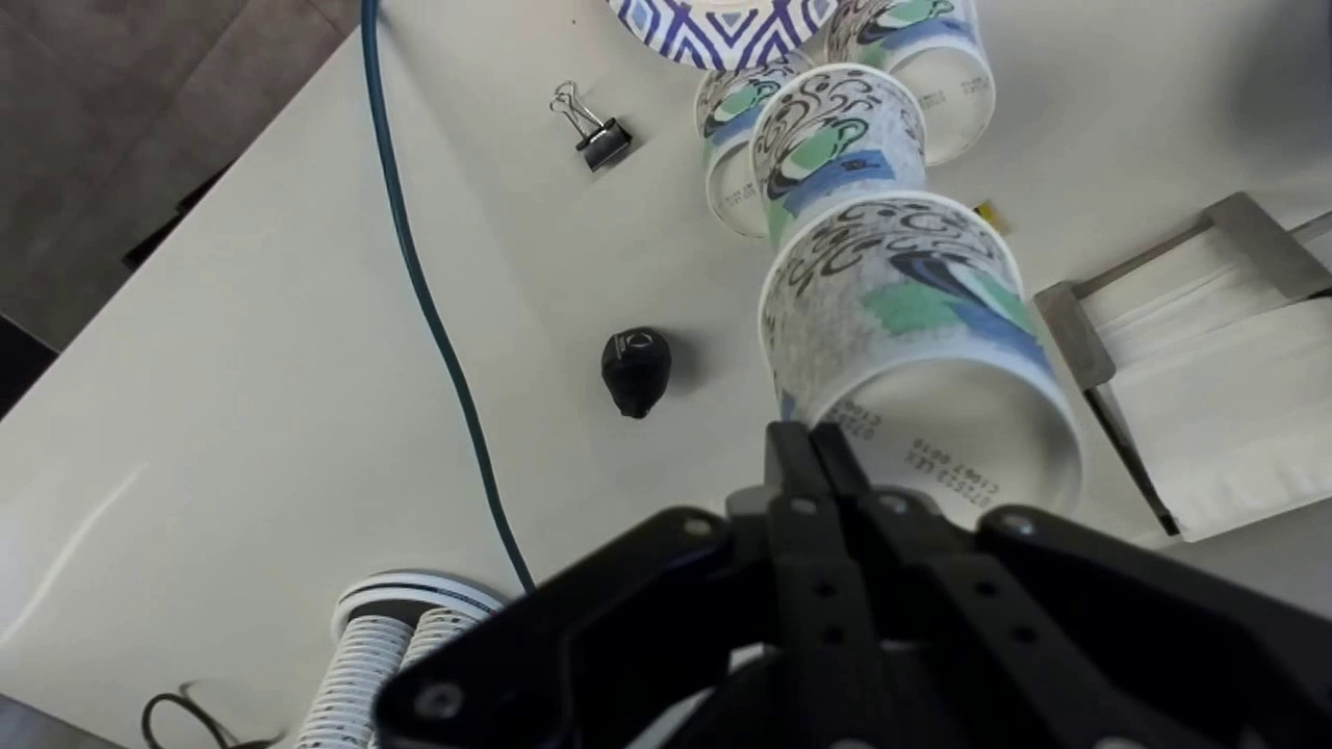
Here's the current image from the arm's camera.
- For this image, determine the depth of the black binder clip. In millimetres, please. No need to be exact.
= 504
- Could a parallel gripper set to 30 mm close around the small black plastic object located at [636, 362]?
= no
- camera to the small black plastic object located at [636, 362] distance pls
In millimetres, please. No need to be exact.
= 581
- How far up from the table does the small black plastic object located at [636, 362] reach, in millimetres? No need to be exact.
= 57
